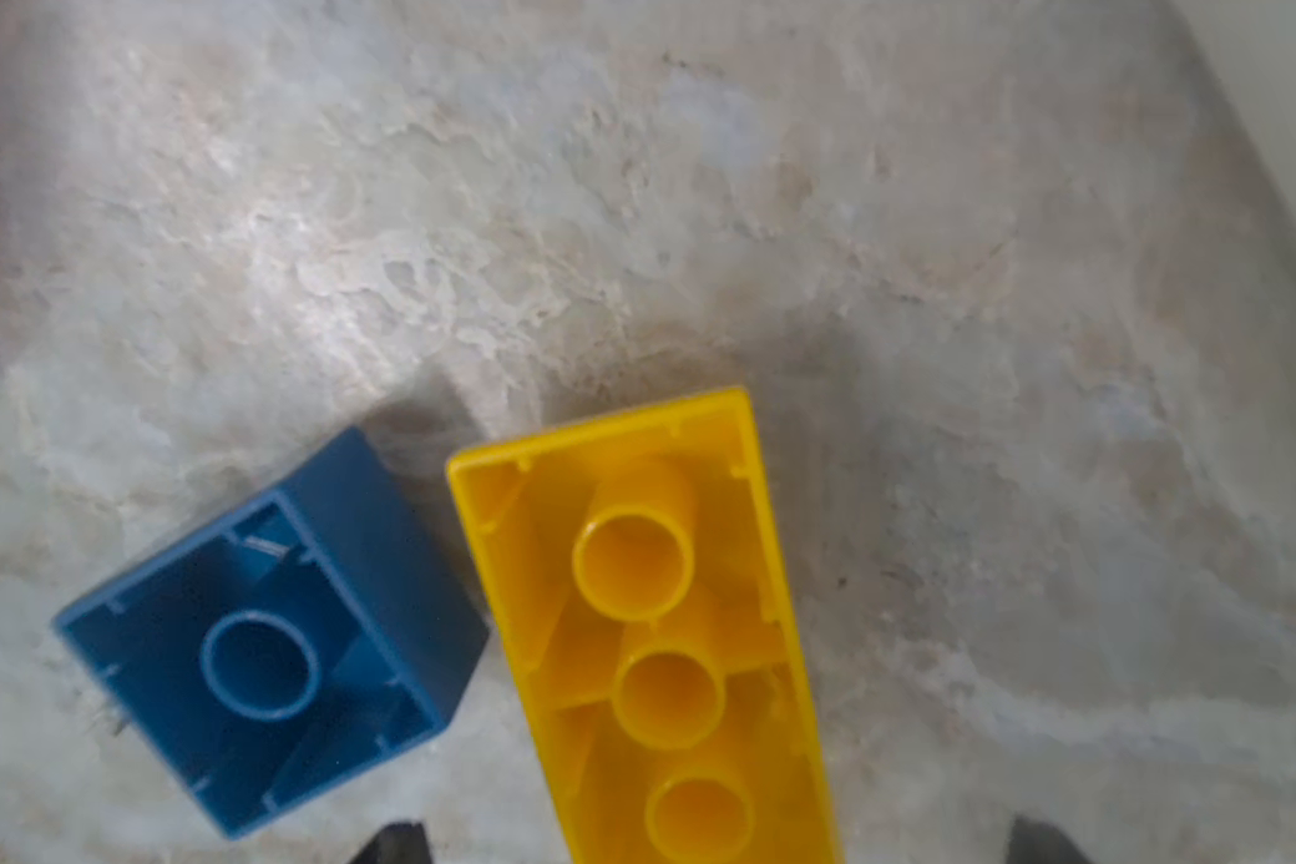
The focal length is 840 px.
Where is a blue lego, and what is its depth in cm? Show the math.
Pixel: (285, 650)
Edge pixels: (208, 525), (363, 771)
Span in pixels = sqrt((363 - 208)^2 + (771 - 525)^2) = 291 px
Physical span ≈ 3.2 cm
Depth = focal length * physical span / span in pixels = 840 * 3.2 / 291 = 9.2 cm
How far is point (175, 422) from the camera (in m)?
0.11
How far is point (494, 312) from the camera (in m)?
0.11
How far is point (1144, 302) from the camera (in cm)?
10.5
